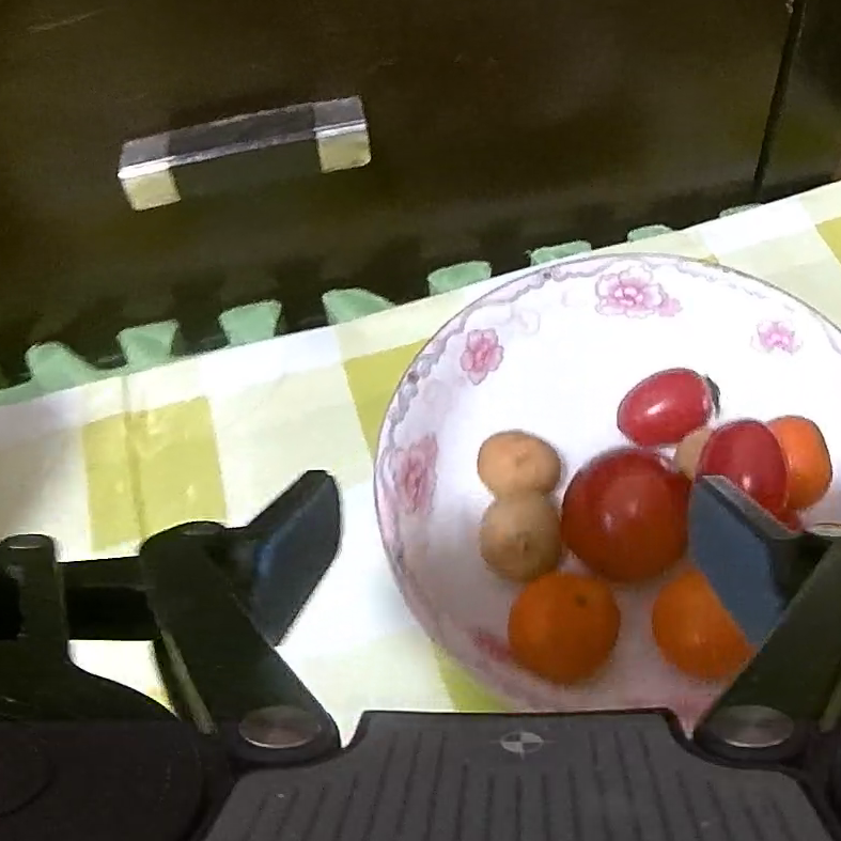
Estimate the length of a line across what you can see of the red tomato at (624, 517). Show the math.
Real span ≈ 4.1 cm
Edges: (621, 582), (628, 449)
Span in pixels = √((628 - 621)² + (582 - 449)²) = 133 px
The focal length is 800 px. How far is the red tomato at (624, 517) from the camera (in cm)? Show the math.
Depth = focal length · real span / span in pixels = 800 · 4.1 / 133 = 24.7 cm
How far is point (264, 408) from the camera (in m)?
0.300
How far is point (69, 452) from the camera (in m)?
0.279
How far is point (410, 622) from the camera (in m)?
0.247
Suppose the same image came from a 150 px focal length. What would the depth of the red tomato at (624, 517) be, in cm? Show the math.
Depth = focal length · real span / span in pixels = 150 · 4.1 / 133 = 4.6 cm
